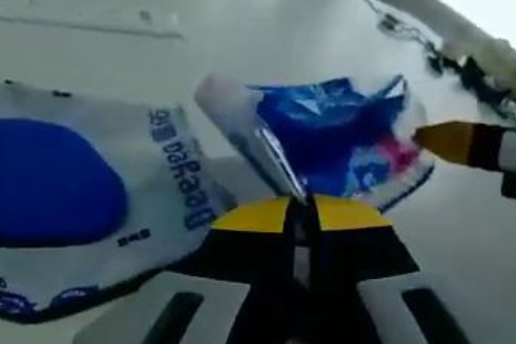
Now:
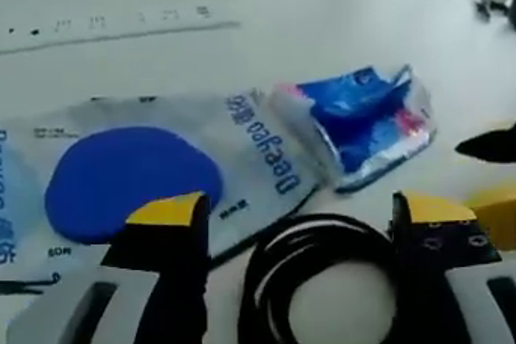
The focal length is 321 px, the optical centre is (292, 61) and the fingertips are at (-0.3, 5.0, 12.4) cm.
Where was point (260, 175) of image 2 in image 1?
[169, 204]
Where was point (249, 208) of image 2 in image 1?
[151, 240]
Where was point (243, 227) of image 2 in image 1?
[141, 260]
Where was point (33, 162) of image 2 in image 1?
out of view
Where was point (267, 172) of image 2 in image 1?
[179, 202]
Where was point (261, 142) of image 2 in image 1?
[176, 166]
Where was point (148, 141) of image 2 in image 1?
[54, 140]
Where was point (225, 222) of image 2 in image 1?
[122, 251]
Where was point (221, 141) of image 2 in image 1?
[132, 156]
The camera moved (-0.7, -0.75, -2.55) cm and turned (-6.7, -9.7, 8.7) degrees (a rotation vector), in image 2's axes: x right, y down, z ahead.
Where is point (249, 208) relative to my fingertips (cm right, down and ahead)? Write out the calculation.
Match in image 1: (151, 240)
Lens distortion: too large to triangulate
Estimated depth ≈ 17.1 cm
Right of the camera ≈ -2.5 cm
Down from the camera ≈ 8.5 cm
From the fingertips = (right, down, depth) - fingertips = (-2.5, 8.5, 17.1) - (-0.3, 5.0, 12.4) = (-2.2, 3.5, 4.7) cm
If I closed now, would that point be between the fingertips? no
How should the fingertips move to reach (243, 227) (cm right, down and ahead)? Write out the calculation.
Match in image 1: (141, 260)
Lens distortion: too large to triangulate
Estimated depth ≈ 16.1 cm
Right of the camera ≈ -2.7 cm
Down from the camera ≈ 9.2 cm
From the fingertips = (right, down, depth) - fingertips = (-2.7, 9.2, 16.1) - (-0.3, 5.0, 12.4) = (-2.4, 4.2, 3.7) cm
If I closed now, would that point be between the fingertips? no
